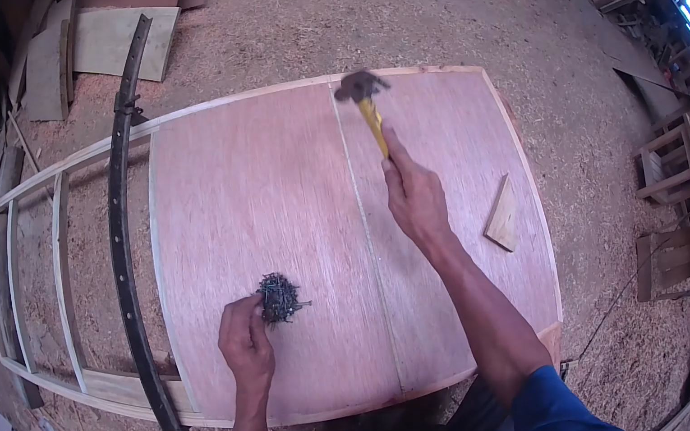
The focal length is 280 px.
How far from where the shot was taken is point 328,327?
0.465 metres

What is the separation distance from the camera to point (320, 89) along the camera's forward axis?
0.553 m

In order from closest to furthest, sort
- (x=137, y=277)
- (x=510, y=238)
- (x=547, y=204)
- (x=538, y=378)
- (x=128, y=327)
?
1. (x=538, y=378)
2. (x=128, y=327)
3. (x=510, y=238)
4. (x=137, y=277)
5. (x=547, y=204)

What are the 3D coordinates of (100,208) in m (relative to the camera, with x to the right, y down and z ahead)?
(-0.774, -0.011, 0.621)

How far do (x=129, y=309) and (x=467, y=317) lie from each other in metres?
0.587

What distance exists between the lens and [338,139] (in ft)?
1.761

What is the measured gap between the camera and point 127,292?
0.397 m

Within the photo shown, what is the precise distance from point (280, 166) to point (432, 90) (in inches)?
15.26

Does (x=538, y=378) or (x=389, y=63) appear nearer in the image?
(x=538, y=378)

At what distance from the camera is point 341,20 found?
768 mm

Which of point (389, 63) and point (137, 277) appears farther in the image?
point (389, 63)

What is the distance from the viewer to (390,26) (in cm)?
78.1

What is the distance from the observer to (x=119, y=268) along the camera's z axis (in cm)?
39.3

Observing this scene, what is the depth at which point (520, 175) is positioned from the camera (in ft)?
1.815

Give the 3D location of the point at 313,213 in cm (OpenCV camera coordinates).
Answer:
(-5.7, -0.3, 50.4)

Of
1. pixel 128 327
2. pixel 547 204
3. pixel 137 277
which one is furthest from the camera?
pixel 547 204

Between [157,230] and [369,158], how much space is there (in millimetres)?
456

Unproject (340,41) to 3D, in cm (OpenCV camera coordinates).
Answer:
(-1.2, -55.0, 75.3)

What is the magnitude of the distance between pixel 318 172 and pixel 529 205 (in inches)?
18.99

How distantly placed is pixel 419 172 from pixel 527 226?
368 millimetres

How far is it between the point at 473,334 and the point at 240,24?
1043 mm

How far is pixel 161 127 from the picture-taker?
0.516 m
